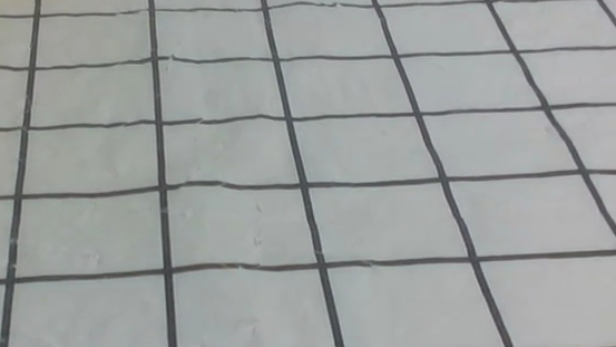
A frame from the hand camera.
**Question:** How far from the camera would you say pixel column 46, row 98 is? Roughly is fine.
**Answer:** 0.37 metres

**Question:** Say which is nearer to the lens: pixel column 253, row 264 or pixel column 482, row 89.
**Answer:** Pixel column 253, row 264

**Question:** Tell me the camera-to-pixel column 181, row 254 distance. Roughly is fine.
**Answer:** 0.31 metres

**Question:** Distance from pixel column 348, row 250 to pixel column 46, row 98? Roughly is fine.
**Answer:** 0.13 metres

